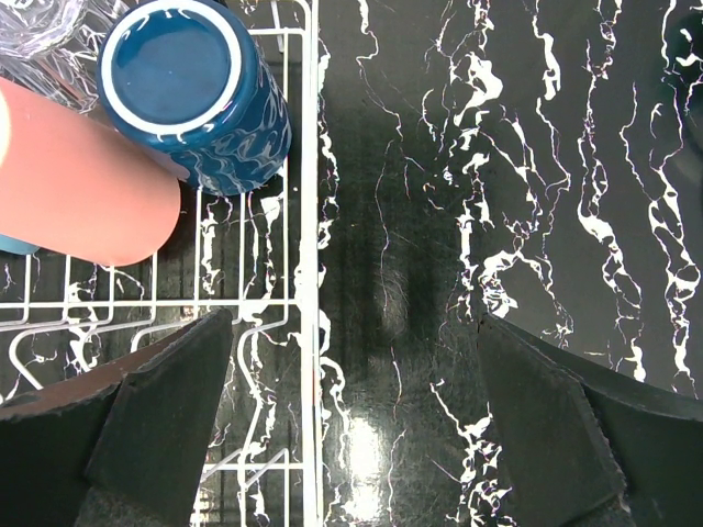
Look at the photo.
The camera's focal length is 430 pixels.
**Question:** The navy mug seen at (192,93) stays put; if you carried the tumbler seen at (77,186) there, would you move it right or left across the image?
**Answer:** Right.

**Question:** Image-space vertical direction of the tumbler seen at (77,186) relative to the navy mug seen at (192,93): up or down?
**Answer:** Down.

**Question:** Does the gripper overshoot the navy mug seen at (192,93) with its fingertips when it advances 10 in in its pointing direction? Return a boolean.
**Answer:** True

